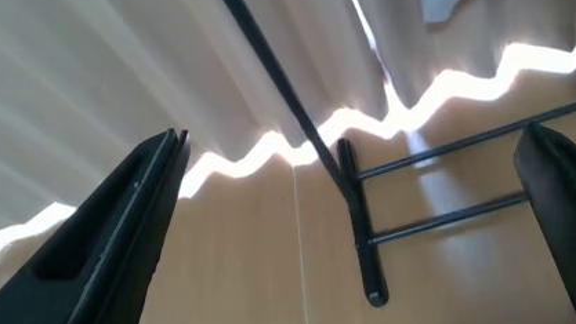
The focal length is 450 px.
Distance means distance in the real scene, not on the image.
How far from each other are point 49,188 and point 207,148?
47.0cm

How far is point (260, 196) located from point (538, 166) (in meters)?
1.01

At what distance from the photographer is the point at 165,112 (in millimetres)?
1141

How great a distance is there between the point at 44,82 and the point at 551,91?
1.07 meters

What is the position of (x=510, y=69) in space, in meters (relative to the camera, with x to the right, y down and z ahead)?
(0.505, -0.211, 1.006)

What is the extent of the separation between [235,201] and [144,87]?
0.35 m

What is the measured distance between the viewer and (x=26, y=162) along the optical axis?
3.965ft

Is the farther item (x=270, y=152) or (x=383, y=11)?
(x=270, y=152)

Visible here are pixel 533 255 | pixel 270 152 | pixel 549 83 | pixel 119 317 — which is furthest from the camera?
pixel 270 152

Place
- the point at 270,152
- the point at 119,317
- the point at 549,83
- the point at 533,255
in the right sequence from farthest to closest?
the point at 270,152 > the point at 549,83 > the point at 533,255 > the point at 119,317

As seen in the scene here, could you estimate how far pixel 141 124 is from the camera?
1129 mm

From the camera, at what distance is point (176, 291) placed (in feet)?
3.59

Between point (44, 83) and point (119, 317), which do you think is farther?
point (44, 83)

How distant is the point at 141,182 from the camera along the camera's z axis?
13.1cm

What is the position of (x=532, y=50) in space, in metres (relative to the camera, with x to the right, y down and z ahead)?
(0.544, -0.250, 0.981)

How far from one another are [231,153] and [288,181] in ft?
0.55

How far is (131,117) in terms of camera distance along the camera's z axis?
3.630 feet

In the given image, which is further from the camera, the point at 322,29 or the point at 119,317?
the point at 322,29

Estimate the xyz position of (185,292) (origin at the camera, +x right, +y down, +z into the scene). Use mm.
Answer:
(-236, 304, 1079)

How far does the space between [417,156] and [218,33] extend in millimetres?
492

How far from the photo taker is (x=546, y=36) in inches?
37.53

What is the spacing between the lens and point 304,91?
3.498ft

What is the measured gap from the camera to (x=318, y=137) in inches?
30.90
